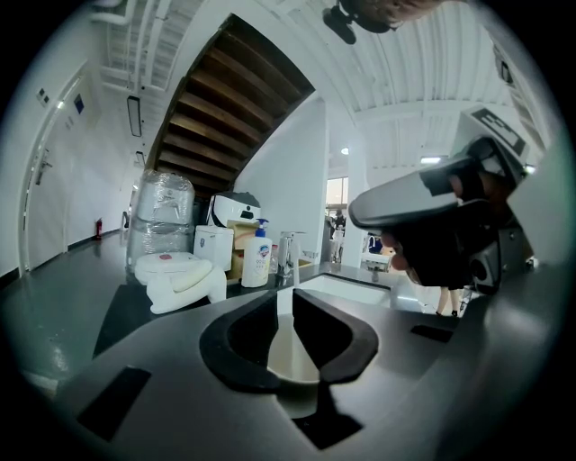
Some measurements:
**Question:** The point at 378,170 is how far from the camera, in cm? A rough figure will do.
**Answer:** 298

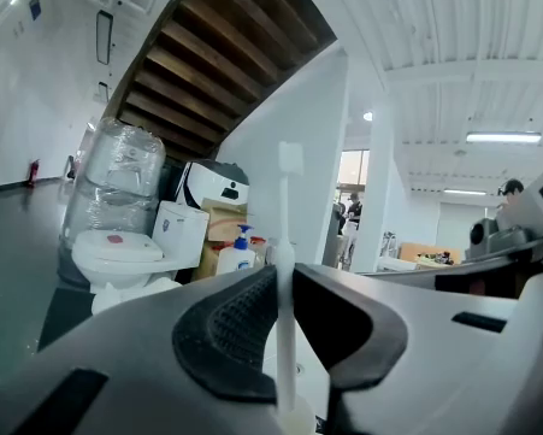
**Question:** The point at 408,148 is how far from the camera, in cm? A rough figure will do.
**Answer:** 281

